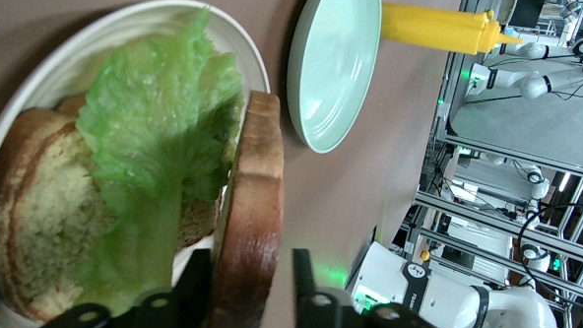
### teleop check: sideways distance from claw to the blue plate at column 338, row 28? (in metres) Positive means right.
0.080

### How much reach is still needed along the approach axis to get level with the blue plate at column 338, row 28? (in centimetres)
27.0

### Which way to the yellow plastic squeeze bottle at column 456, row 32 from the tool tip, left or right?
right

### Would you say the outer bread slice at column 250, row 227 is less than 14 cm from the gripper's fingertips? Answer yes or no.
Yes.

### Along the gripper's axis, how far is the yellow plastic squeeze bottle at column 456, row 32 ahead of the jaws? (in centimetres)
31.4

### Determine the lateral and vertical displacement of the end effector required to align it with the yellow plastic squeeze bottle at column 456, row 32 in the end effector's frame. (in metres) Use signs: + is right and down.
(0.231, -0.149)

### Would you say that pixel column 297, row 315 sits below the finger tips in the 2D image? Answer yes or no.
Yes.

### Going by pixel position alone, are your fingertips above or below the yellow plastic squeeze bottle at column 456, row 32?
Below.

